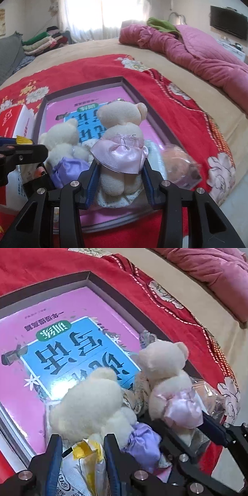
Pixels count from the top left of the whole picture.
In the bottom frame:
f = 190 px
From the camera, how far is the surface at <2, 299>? 0.192 m.
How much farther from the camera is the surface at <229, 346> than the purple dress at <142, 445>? 0.257 m.
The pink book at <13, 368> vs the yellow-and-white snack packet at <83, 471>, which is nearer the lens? The yellow-and-white snack packet.
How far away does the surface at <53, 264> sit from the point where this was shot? 0.292 m.
